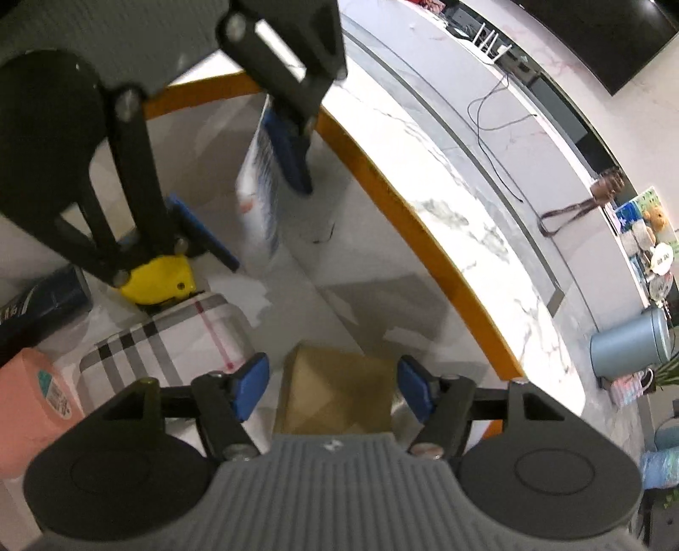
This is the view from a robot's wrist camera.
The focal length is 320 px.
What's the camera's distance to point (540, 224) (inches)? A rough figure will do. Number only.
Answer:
48
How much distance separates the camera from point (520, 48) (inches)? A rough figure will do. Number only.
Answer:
41
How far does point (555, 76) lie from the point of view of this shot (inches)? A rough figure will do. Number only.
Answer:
39
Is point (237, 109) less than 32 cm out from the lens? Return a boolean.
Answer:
True
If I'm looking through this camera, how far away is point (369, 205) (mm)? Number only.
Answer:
167
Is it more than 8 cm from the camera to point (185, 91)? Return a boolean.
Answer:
True
